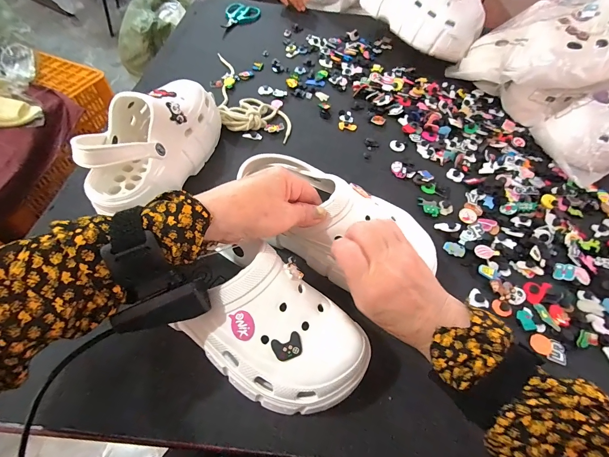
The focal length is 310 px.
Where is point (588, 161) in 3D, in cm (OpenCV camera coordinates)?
(46.5, -11.0, 50.7)

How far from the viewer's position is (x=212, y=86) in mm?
615

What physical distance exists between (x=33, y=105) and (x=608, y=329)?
5.260ft

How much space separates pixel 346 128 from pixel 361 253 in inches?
14.80

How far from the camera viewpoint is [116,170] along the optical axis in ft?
1.334

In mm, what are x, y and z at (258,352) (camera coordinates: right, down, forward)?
(-40, 106, 264)

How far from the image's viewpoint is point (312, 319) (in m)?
0.274

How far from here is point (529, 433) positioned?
0.689 ft

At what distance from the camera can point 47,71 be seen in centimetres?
124.4

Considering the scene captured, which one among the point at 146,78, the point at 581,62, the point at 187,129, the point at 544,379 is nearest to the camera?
the point at 544,379

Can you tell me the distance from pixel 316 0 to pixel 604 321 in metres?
1.092

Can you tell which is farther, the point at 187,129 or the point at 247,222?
the point at 187,129

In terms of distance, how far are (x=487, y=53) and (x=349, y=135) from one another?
1.049ft

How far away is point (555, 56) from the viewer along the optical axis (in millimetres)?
480

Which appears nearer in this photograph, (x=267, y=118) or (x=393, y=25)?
(x=267, y=118)

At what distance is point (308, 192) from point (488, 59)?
0.541 meters

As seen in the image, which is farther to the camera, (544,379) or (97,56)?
(97,56)

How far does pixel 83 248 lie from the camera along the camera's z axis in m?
0.207

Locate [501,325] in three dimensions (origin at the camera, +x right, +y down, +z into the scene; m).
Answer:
(0.159, 0.078, 0.250)

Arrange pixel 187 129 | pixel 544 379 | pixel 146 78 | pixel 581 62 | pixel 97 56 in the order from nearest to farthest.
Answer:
pixel 544 379 < pixel 187 129 < pixel 581 62 < pixel 146 78 < pixel 97 56

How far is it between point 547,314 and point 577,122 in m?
0.346

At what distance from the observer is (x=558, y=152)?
52.4 centimetres

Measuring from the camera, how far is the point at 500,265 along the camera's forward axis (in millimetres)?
414
